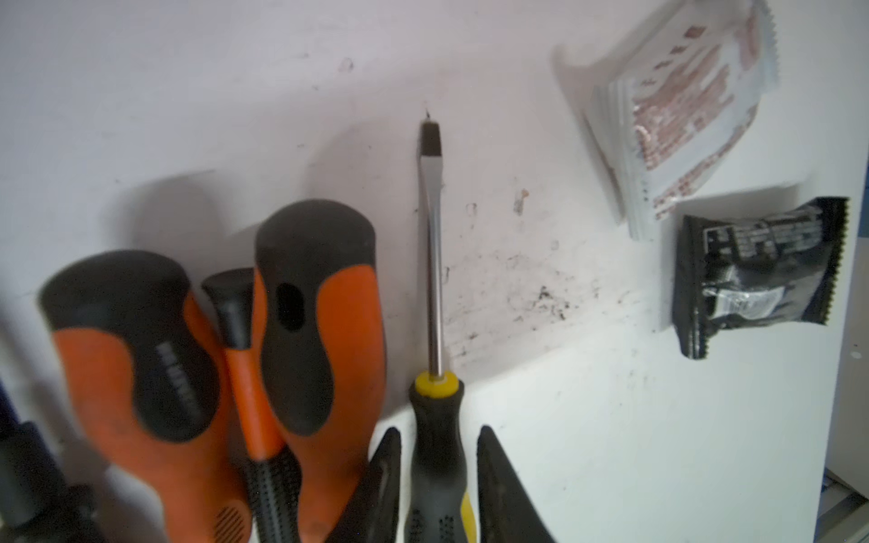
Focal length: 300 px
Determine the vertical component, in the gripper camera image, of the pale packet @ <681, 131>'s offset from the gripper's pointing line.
8.1 centimetres up
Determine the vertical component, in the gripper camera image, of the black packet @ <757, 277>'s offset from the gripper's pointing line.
3.4 centimetres up
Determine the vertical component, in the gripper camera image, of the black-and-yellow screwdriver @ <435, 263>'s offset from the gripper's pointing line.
4.8 centimetres up
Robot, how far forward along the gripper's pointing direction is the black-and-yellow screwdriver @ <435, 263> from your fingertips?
2.2 centimetres
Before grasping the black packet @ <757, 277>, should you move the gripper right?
yes
